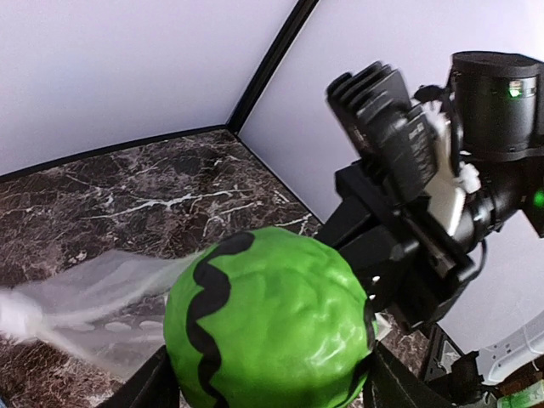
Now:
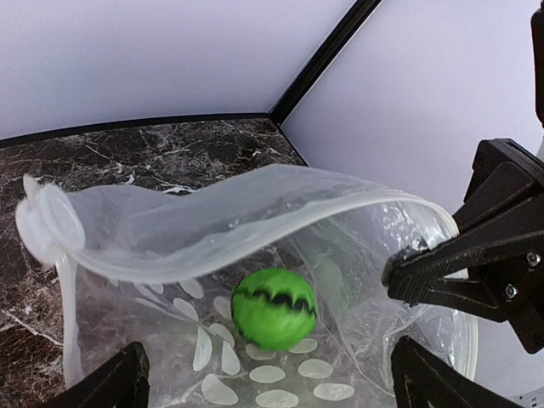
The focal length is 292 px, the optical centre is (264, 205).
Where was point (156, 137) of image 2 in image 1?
[127, 160]
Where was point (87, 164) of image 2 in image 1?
[70, 191]
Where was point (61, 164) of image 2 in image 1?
[47, 194]
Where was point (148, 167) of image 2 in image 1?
[123, 187]
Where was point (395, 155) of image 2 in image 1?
[345, 145]
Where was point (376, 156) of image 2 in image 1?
[328, 149]
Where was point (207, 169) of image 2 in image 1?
[175, 182]
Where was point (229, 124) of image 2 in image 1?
[190, 140]
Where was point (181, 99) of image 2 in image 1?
[144, 123]
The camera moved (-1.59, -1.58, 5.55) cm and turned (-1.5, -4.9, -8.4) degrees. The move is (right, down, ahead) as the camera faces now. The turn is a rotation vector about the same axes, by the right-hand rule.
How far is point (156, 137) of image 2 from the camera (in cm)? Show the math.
Match in image 1: (127, 160)
Lens distortion: too large to triangulate
Estimated depth ≈ 43.7 cm
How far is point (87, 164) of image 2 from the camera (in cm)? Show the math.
Match in image 1: (70, 191)
Lens distortion: too large to triangulate
Estimated depth ≈ 34.2 cm
